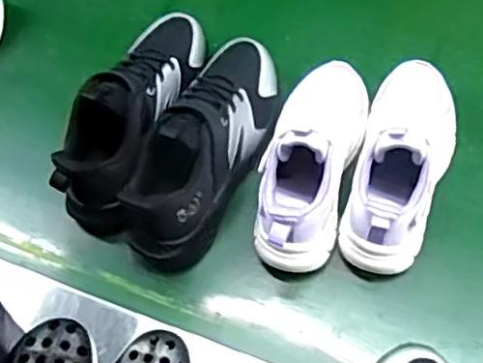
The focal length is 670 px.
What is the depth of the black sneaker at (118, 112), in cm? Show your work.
Opposite edges: (185, 13), (80, 226)
Actual size parallel to the image plane ≈ 24.9 cm
Size in pixels = √((185 − 80)² + (226 − 13)²) = 237 px
Depth = focal length × actual size ÷ size in pixels = 670 × 24.9 ÷ 237 = 70.4 cm
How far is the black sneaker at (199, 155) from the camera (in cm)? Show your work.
Opposite edges: (259, 42), (144, 259)
Actual size parallel to the image plane ≈ 25.1 cm
Size in pixels = √((259 − 144)² + (259 − 42)²) = 246 px
Depth = focal length × actual size ÷ size in pixels = 670 × 25.1 ÷ 246 = 68.4 cm
